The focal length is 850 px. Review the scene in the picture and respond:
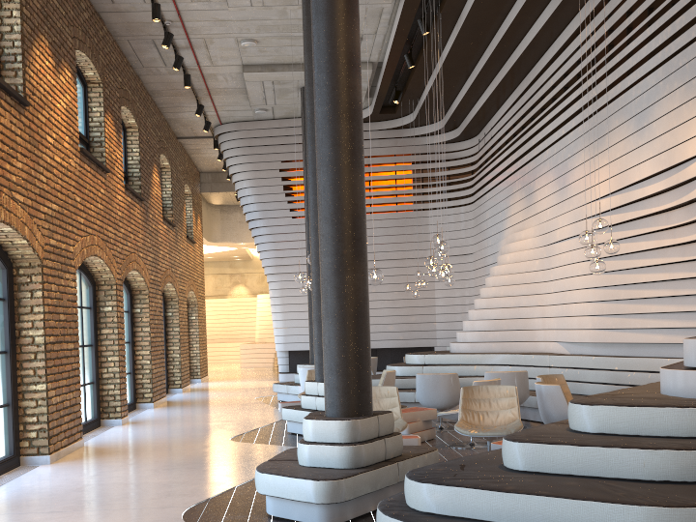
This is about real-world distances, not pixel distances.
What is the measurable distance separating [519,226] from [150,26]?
675cm

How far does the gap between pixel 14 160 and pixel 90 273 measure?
4.37 meters

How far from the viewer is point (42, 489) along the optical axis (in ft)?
25.0

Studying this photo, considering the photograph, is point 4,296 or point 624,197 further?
point 624,197

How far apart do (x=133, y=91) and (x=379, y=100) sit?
16.1ft

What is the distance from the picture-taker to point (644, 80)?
30.6ft

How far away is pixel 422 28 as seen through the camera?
13.1 metres

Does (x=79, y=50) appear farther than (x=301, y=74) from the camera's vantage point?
No

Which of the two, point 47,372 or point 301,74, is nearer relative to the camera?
point 47,372

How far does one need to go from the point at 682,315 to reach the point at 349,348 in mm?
4925

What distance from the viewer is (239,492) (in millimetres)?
7234

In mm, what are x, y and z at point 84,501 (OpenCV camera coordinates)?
(-2229, 2028, 7017)

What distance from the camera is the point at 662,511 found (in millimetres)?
3762

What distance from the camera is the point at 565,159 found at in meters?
12.0

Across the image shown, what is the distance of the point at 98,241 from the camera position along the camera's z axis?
1206 centimetres

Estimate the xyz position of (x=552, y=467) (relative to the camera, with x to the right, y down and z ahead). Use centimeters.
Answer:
(111, 112, 456)

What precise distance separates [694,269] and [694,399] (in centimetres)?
464

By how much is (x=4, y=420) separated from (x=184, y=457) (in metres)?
1.95

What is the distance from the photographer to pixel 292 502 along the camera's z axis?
6.02m

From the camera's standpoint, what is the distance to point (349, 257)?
651 centimetres

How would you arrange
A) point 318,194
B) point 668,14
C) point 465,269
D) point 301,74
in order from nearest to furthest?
point 318,194 → point 668,14 → point 301,74 → point 465,269

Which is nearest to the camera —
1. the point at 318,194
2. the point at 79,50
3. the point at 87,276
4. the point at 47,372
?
the point at 318,194

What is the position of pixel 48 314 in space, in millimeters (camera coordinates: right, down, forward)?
(-3350, 600, 9461)
